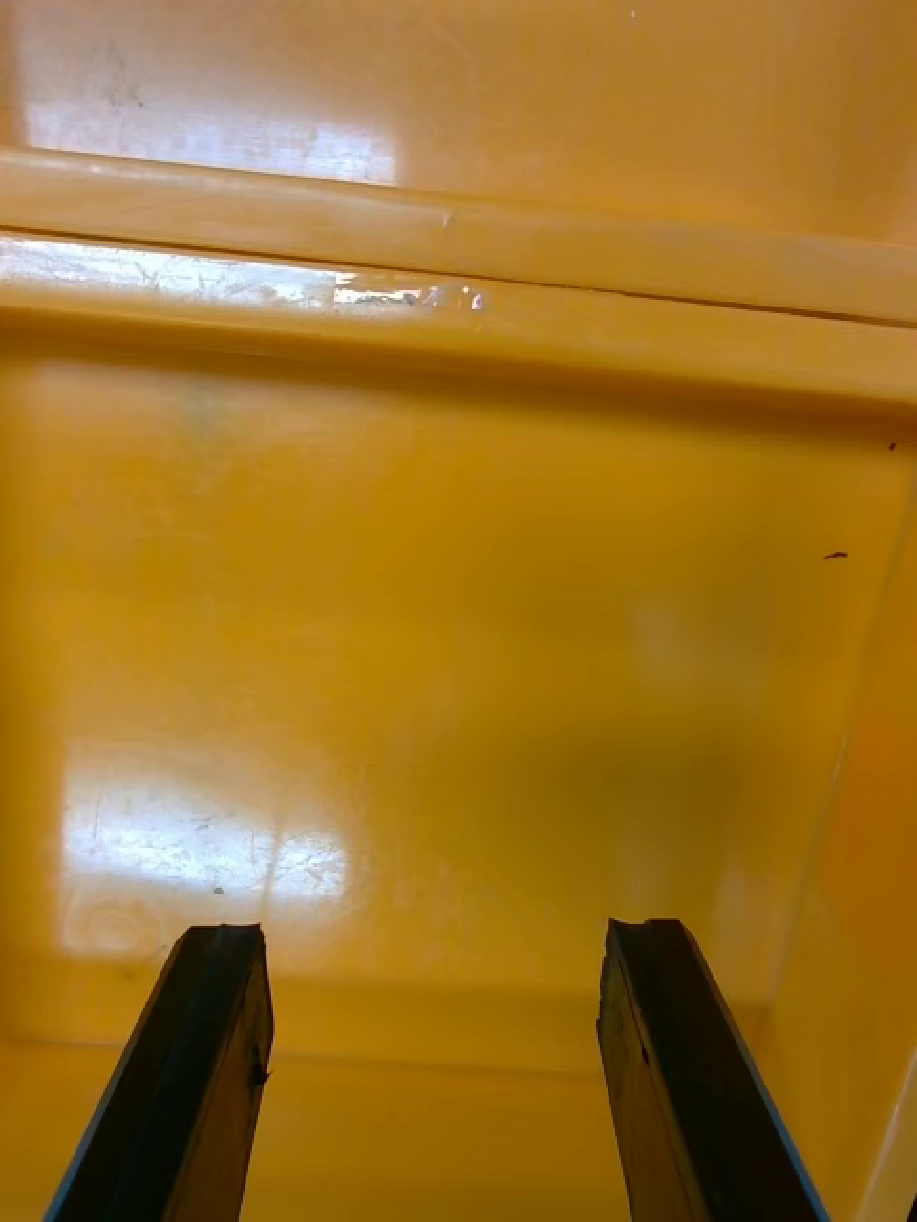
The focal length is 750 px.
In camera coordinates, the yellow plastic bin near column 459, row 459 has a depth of 23.0cm.
